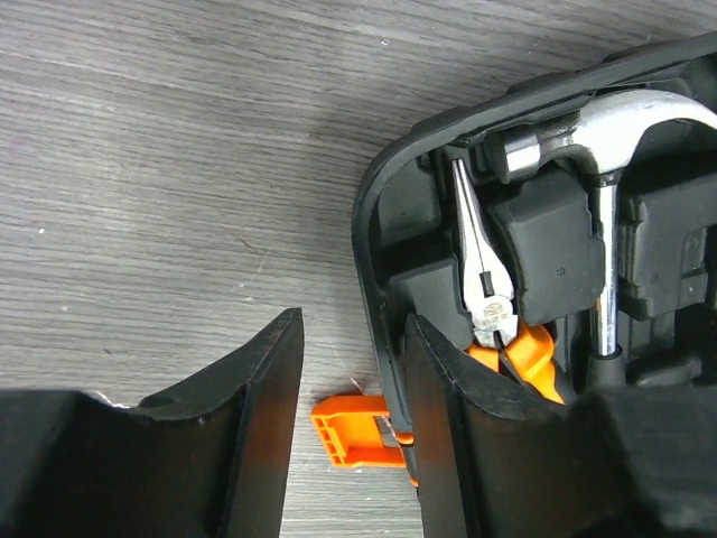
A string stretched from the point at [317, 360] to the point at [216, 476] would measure 12.7 cm.
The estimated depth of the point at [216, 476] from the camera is 6.0 cm.
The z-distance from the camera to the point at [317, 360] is 18.7 cm.
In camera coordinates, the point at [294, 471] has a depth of 21.5 cm.
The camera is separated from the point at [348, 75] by 13.9 cm.
